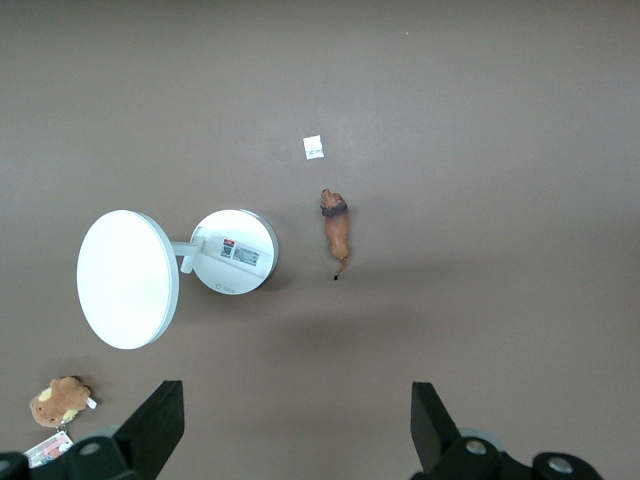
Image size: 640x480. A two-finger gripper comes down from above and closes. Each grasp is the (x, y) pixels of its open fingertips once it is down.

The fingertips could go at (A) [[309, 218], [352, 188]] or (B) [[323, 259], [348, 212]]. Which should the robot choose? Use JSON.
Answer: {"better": "A", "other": "finger_hits_object"}

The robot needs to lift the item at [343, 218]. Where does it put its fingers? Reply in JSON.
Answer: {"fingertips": [[311, 212], [358, 205]]}

